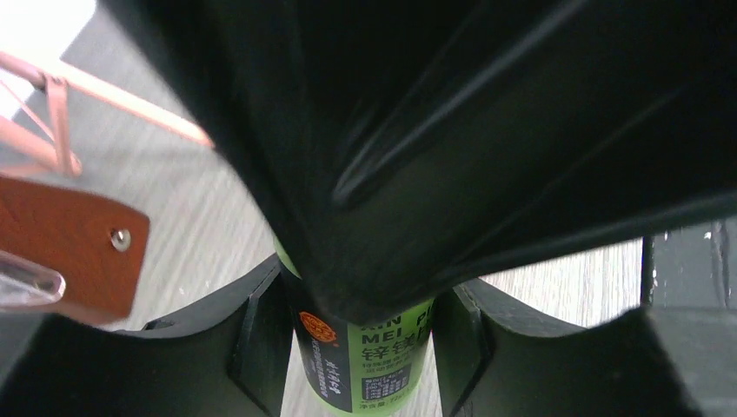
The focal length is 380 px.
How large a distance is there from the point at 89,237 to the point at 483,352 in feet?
1.122

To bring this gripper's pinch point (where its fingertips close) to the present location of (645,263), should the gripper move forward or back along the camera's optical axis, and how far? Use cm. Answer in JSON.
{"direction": "forward", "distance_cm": 13.8}

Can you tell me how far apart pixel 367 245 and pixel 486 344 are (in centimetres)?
3.5

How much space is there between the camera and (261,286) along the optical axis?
0.102 m

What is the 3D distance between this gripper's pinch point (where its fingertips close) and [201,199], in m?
0.281

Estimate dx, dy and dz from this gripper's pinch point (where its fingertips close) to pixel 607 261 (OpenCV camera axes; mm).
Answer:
(191, 22, 143)

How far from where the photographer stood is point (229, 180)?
37.9cm

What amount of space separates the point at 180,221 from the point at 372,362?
1.053ft

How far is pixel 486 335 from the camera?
0.247 feet

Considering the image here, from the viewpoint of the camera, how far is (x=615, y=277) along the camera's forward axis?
0.941 feet

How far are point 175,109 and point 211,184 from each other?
125 millimetres

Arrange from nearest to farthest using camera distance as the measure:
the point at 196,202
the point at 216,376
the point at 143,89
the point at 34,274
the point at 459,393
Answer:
the point at 216,376, the point at 459,393, the point at 34,274, the point at 196,202, the point at 143,89

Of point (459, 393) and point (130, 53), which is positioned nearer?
point (459, 393)

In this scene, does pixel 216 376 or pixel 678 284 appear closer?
pixel 216 376

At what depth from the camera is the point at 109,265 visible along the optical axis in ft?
1.052

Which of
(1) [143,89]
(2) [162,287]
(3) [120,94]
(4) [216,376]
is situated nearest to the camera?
(4) [216,376]

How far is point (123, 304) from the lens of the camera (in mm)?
331

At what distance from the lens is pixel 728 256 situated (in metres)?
0.280

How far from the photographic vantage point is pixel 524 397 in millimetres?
60

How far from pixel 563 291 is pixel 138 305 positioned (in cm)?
36.4

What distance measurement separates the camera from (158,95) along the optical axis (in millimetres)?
447

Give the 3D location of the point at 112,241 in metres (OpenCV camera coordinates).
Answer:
(-0.223, 0.028, 0.325)

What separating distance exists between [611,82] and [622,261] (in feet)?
1.020

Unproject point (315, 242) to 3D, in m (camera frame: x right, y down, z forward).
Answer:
(-0.008, 0.005, 0.061)

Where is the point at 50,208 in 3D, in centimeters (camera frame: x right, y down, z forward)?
(-24.0, -0.1, 28.1)

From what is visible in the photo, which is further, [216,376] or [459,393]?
[459,393]

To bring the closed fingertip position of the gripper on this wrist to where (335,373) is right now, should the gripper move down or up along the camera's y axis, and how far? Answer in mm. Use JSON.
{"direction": "down", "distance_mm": 32}
